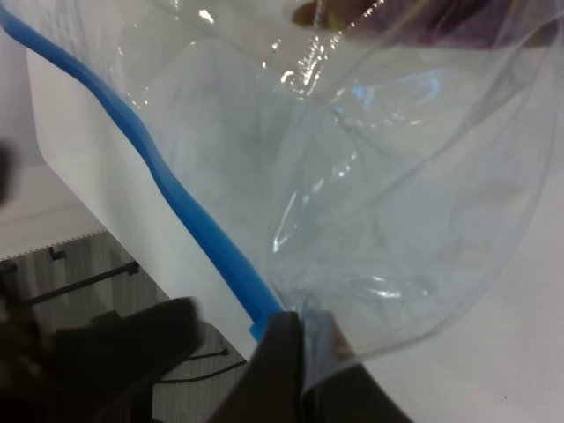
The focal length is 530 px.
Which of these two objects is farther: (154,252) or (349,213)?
(154,252)

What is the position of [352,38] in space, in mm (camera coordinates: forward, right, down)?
(278, 37, -92)

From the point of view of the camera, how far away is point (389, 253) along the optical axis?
28.5cm

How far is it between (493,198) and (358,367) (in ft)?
0.56

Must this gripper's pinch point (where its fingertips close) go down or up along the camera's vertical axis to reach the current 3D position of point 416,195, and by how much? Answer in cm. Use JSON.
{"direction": "up", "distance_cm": 4.0}

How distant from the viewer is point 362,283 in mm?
298

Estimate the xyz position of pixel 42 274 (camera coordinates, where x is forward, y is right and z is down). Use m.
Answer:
(3.097, -1.374, 0.346)

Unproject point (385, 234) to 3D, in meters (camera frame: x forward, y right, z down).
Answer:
(0.285, 0.056, 0.011)

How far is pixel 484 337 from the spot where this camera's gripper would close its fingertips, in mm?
150

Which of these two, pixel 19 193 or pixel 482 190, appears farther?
pixel 19 193

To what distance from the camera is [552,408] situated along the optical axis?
221mm

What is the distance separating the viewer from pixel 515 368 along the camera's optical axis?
0.23m

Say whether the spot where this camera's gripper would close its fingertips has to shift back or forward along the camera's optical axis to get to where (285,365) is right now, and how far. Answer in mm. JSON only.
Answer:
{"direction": "back", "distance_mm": 27}

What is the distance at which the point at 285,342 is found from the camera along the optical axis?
3.92 inches

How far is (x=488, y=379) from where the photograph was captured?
0.800 ft

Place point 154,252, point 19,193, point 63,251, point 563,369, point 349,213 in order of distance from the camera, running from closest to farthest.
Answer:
1. point 563,369
2. point 349,213
3. point 154,252
4. point 19,193
5. point 63,251

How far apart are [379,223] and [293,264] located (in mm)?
71

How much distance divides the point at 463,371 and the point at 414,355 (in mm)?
28

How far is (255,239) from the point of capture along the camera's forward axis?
365mm

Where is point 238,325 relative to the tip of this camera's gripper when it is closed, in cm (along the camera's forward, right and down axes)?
(29.2, -3.7, 5.5)

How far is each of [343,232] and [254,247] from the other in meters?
0.08

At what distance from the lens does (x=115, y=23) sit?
450mm

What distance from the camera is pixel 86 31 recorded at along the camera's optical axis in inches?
19.18

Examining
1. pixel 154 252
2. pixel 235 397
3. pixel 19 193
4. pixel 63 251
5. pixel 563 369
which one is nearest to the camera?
pixel 235 397

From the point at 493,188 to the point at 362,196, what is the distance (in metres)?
0.07

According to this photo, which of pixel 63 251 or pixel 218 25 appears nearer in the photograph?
pixel 218 25

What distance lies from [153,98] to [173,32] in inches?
2.39
